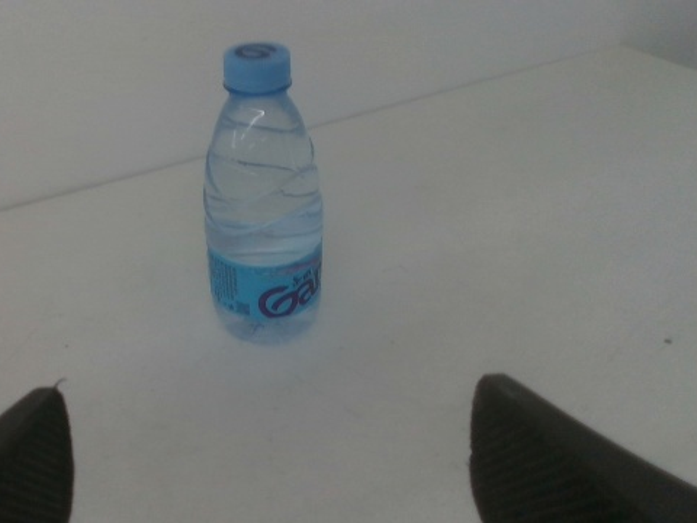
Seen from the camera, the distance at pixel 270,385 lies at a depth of 0.36 metres.
